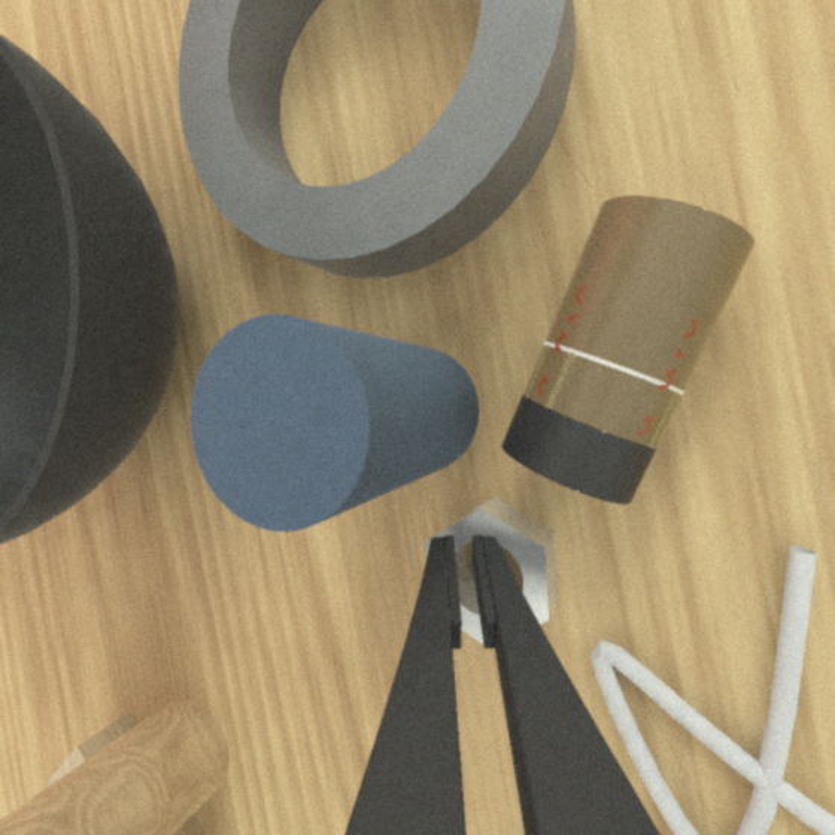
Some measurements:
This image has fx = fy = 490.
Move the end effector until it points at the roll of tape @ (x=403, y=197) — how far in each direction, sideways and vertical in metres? The offset is 0.015 m to the left and 0.082 m up.
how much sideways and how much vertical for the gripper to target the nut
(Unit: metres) That's 0.014 m to the right and 0.003 m up.
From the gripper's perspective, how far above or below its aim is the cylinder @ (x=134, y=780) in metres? A correction of 0.090 m down.
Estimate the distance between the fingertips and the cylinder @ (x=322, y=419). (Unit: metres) Something like 0.061 m.
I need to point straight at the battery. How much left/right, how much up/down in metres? About 0.030 m to the right and 0.056 m up.
